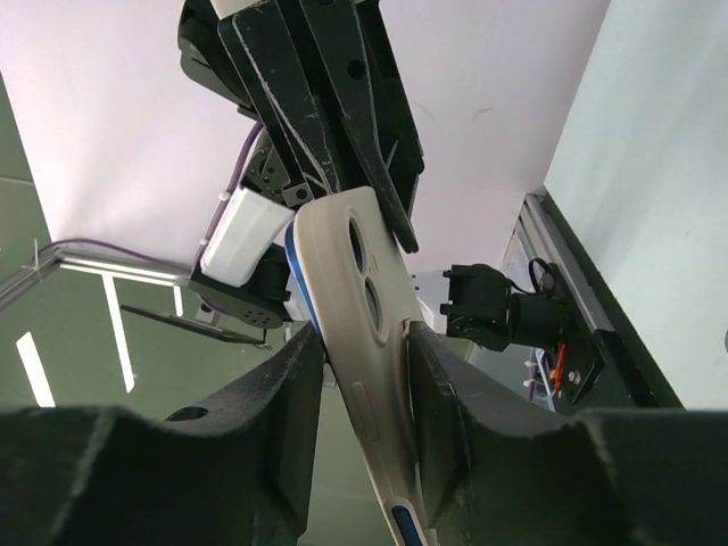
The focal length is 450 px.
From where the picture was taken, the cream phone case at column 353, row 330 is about 113 millimetres away.
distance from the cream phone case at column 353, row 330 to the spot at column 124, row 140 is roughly 836 millimetres
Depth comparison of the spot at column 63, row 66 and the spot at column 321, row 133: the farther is the spot at column 63, row 66.
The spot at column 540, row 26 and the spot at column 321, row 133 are 598 millimetres apart.
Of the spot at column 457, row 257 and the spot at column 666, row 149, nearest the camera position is the spot at column 666, row 149.
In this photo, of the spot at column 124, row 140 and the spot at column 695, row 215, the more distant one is the spot at column 124, row 140.
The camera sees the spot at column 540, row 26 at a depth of 630 millimetres.
